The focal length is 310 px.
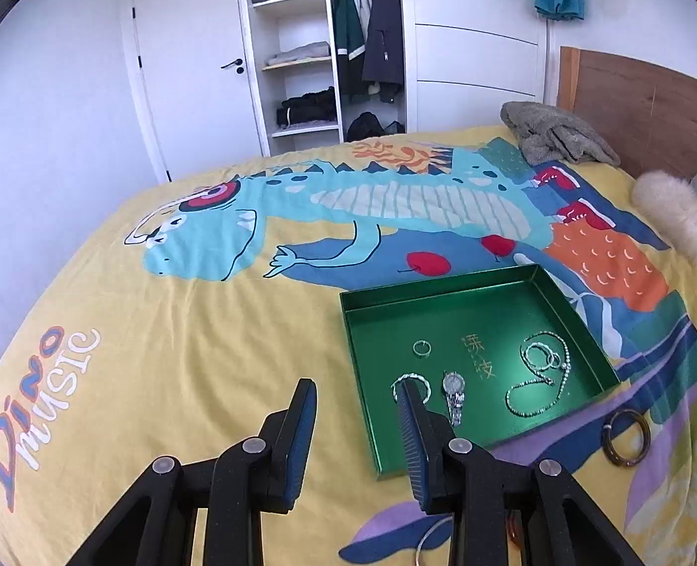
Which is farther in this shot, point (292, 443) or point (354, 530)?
point (354, 530)

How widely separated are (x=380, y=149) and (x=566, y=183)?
58.2cm

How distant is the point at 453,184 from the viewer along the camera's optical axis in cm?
65.9

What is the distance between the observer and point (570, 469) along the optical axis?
0.671ft

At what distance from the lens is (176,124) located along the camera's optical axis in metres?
1.765

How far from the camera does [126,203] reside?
3.121ft

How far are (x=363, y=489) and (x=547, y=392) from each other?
0.746 feet

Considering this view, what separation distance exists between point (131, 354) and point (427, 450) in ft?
1.501

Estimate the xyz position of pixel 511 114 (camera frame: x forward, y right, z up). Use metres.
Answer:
(0.771, 0.515, 0.556)

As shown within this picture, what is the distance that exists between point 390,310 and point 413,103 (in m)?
1.266

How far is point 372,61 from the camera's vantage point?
1144 mm

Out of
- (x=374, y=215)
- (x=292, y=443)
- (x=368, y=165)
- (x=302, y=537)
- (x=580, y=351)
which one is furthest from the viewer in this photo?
(x=368, y=165)

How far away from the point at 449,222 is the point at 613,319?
32.7 cm

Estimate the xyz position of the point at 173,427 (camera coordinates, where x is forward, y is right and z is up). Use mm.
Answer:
(280, -204, -161)

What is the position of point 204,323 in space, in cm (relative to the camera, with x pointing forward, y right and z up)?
(39.3, -20.2, -5.4)

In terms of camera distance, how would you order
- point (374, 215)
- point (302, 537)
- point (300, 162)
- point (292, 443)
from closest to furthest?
1. point (292, 443)
2. point (302, 537)
3. point (374, 215)
4. point (300, 162)

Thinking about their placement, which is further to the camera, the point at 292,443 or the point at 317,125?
the point at 317,125

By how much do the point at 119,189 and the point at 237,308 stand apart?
78.85 inches

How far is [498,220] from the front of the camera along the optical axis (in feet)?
1.744

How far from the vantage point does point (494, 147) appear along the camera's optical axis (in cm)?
84.6

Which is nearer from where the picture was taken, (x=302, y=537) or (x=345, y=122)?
(x=302, y=537)

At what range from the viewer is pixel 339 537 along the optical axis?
0.197 meters

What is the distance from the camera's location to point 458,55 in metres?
1.060
